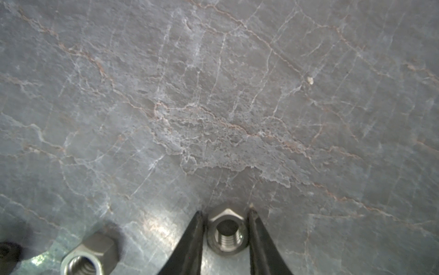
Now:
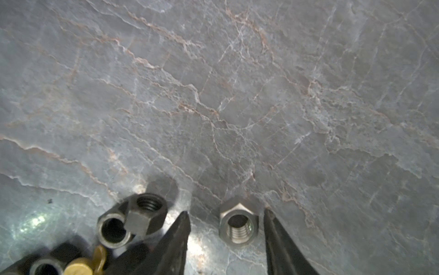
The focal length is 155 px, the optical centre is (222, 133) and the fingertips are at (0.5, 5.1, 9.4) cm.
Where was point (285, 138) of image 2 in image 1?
[138, 165]
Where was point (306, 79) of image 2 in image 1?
[150, 101]
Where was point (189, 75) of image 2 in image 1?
[30, 115]
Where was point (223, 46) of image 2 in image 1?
[61, 81]
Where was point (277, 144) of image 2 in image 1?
[130, 172]
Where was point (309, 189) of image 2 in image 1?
[171, 215]
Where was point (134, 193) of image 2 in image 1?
out of view
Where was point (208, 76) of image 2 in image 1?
[49, 113]
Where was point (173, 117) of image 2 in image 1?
[19, 160]
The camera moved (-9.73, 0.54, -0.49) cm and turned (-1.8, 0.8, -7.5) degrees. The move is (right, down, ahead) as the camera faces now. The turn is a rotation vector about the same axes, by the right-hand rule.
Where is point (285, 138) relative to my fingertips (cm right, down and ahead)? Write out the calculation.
In image 1: (138, 165)
Lens distortion: small
Without the rotation = (138, 165) rotated by (1.8, -0.8, 7.5) degrees = (132, 149)
Parallax in x = 132 - 285 = -153 px
Pixels from centre = 132 - 222 = -90 px
Depth = (focal length * move right - pixels from centre * move ahead) / parallax = (155 * (-9.73) - (-90) * (-0.49)) / (-153) = (-1508.15 - 44.1) / (-153) = -1552.25 / (-153) = 10.1 cm
Right of the camera = (x - centre x) * depth / focal length = (285 - 222) * 10.1 / 155 = 4.1 cm
Down from the camera = (y - centre y) * depth / focal length = (138 - 133) * 10.1 / 155 = 0.3 cm
From the fingertips = (right, down, depth) - fingertips = (4.1, 0.3, 10.1) - (0.5, 5.1, 9.4) = (3.6, -4.8, 0.7) cm
Would the fingertips close on that exact spot? no
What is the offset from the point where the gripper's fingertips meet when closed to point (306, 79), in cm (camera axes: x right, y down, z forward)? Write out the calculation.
In image 1: (150, 101)
Lens distortion: small
Without the rotation = (150, 101) rotated by (1.8, -0.8, 7.5) degrees = (152, 86)
Parallax in x = 152 - 306 = -154 px
Pixels from centre = 152 - 222 = -70 px
Depth = (focal length * move right - pixels from centre * move ahead) / parallax = (155 * (-9.73) - (-70) * (-0.49)) / (-154) = (-1508.15 - 34.3) / (-154) = -1542.45 / (-154) = 10.0 cm
Right of the camera: about 5.4 cm
Down from the camera: about -3.3 cm
From the fingertips = (right, down, depth) - fingertips = (5.4, -3.3, 10.0) - (0.5, 5.1, 9.4) = (4.9, -8.4, 0.6) cm
Would the fingertips close on that exact spot? no
